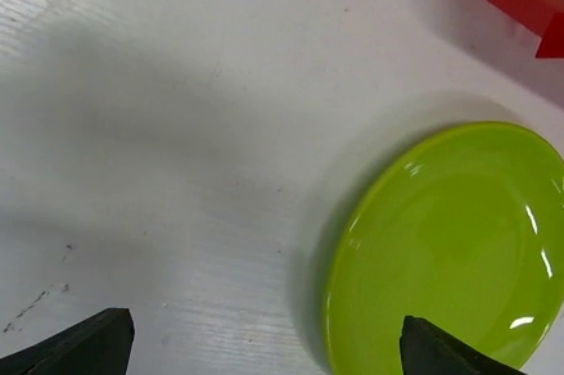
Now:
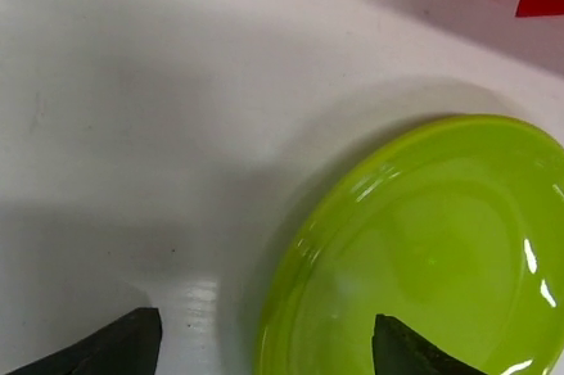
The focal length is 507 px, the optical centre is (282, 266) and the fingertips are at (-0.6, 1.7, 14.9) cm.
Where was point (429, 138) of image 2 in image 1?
[460, 135]
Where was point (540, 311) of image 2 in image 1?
[540, 276]
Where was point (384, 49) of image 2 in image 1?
[440, 69]
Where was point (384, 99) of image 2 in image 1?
[433, 106]
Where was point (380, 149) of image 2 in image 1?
[424, 141]
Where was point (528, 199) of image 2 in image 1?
[531, 187]
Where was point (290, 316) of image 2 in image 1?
[345, 281]
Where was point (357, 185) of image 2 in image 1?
[405, 167]
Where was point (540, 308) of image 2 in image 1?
[540, 274]
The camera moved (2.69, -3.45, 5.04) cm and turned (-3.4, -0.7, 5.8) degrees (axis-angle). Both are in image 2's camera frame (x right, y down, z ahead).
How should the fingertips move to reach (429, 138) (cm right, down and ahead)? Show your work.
Same point in image 1: (460, 135)
Lens distortion: small
Without the rotation = (460, 135) rotated by (3.4, 0.7, -5.8) degrees = (454, 84)
Parallax in y = 84 - 138 = -54 px
Pixels from centre = 84 - 266 = -182 px
Depth = (focal length * move down - pixels from centre * move ahead) / parallax = (507 * (-3.45) - (-182) * 5.04) / (-54) = (-1749.15 - (-917.28)) / (-54) = -831.87 / (-54) = 15.4 cm
Right of the camera = (x - centre x) * depth / focal length = (429 - 282) * 15.4 / 507 = 4.5 cm
Down from the camera = (y - centre y) * depth / focal length = (138 - 266) * 15.4 / 507 = -3.9 cm
Offset = (right, down, depth) - fingertips = (4.5, -3.9, 15.4) - (-0.6, 1.7, 14.9) = (5.1, -5.6, 0.5) cm
Between the fingers? no
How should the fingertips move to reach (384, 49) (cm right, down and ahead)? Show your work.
Same point in image 1: (440, 69)
Lens distortion: small
Without the rotation = (440, 69) rotated by (3.4, 0.7, -5.8) degrees = (428, 17)
Parallax in x = 428 - 384 = 44 px
Pixels from centre = 428 - 282 = 146 px
Depth = (focal length * move right - pixels from centre * move ahead) / parallax = (507 * 2.69 - 146 * 5.04) / 44 = (1363.83 - 735.84) / 44 = 627.99 / 44 = 14.3 cm
Right of the camera = (x - centre x) * depth / focal length = (384 - 282) * 14.3 / 507 = 2.9 cm
Down from the camera = (y - centre y) * depth / focal length = (49 - 266) * 14.3 / 507 = -6.1 cm
Offset = (right, down, depth) - fingertips = (2.9, -6.1, 14.3) - (-0.6, 1.7, 14.9) = (3.5, -7.8, -0.6) cm
Between the fingers? no
